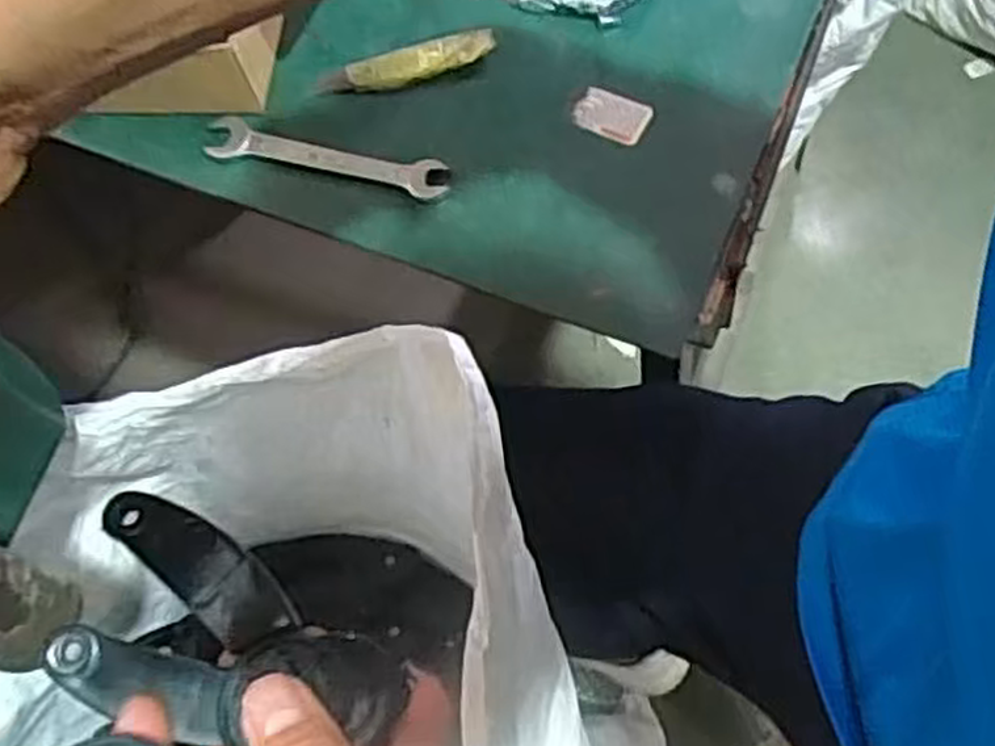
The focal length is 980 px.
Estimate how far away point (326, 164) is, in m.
0.517
